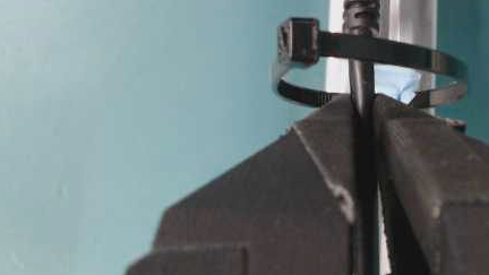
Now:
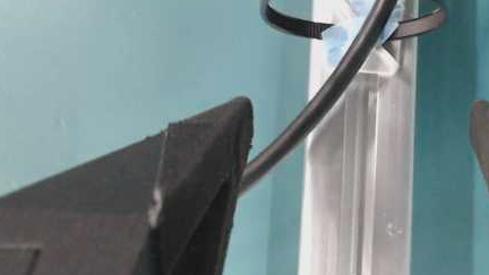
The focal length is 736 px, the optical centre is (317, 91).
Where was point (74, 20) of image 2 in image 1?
[78, 86]
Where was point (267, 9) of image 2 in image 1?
[279, 83]
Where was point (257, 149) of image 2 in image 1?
hidden
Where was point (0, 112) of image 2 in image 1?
[0, 180]
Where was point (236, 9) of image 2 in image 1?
[244, 75]
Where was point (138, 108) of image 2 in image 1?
[143, 177]
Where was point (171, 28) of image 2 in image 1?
[178, 94]
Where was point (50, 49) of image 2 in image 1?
[53, 115]
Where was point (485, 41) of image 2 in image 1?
out of view
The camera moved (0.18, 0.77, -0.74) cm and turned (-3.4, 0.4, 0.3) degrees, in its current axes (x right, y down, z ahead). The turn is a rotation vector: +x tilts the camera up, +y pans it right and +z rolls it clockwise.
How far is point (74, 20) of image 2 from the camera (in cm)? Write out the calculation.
Same point in image 1: (78, 86)
Lens distortion: small
Without the rotation = (78, 86) rotated by (3.4, -0.4, -0.3) degrees = (72, 43)
Shift in y = 43 - 20 = 23 px
Pixels from centre = 43 - 91 = -48 px
Depth = (focal length × move down - pixels from centre × move ahead) / shift = (736 × 0.77 - (-48) × (-0.74)) / 23 = (566.72 - 35.52) / 23 = 531.2 / 23 = 23.1 cm
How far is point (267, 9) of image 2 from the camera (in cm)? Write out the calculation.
Same point in image 1: (279, 83)
Lens distortion: small
Without the rotation = (279, 83) rotated by (3.4, -0.4, -0.3) degrees = (274, 39)
Shift in y = 39 - 9 = 30 px
Pixels from centre = 39 - 91 = -52 px
Depth = (focal length × move down - pixels from centre × move ahead) / shift = (736 × 0.77 - (-52) × (-0.74)) / 30 = (566.72 - 38.48) / 30 = 528.24 / 30 = 17.6 cm
